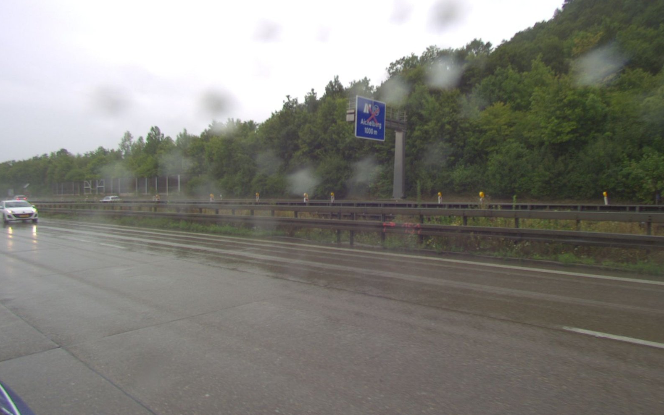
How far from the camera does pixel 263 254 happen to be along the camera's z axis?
1022 cm

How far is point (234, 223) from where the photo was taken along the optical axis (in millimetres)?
18132

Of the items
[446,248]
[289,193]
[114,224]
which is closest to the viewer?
[446,248]

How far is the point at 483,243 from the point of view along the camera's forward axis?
10396mm

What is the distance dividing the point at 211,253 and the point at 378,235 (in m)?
5.73

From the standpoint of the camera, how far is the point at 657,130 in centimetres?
2880

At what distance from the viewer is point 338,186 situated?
4599 centimetres

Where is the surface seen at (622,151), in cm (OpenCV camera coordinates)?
(2118, -396, 2996)

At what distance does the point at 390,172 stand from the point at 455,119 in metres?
8.08

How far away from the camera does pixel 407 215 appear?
13.1 m

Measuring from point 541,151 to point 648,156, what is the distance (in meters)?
7.31

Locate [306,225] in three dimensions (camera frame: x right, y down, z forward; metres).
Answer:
(-0.88, 0.60, 14.62)

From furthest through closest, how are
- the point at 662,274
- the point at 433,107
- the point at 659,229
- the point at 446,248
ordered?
the point at 433,107 → the point at 446,248 → the point at 659,229 → the point at 662,274

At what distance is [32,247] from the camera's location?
43.3 ft

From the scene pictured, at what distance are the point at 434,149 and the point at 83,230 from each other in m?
30.7

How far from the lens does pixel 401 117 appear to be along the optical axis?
34.9 metres

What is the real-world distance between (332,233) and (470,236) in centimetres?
618

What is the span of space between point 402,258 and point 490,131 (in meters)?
28.2

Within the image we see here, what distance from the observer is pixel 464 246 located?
1066 centimetres

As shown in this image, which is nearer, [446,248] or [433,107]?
[446,248]

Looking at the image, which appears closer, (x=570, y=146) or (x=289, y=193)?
(x=570, y=146)

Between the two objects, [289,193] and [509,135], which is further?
[289,193]

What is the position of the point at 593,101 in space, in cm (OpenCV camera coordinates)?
(1915, -760, 3008)
